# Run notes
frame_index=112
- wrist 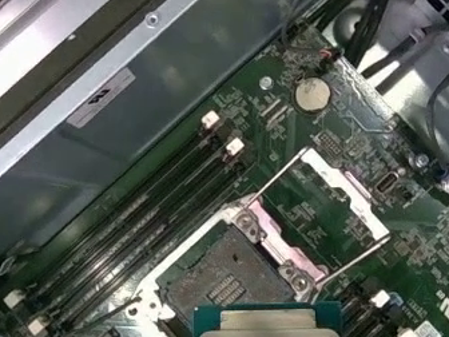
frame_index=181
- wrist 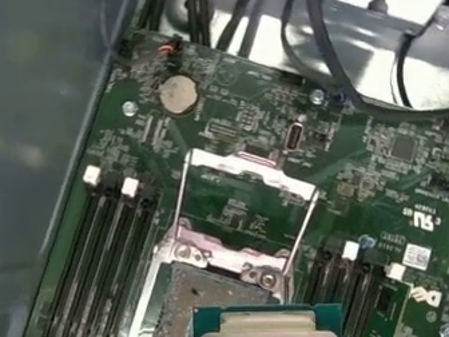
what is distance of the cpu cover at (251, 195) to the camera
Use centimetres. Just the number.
28.1

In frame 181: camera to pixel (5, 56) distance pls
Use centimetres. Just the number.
17.9

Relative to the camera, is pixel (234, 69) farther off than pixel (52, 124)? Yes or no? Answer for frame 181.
Yes

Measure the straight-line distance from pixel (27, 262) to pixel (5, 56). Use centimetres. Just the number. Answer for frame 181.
12.0

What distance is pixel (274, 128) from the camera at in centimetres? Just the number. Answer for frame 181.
28.3

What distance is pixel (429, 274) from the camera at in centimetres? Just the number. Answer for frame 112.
29.8

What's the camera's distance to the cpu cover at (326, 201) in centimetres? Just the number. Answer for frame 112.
30.4

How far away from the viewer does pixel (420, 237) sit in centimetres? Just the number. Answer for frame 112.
30.0

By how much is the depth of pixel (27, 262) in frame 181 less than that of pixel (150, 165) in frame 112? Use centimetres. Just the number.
4.9

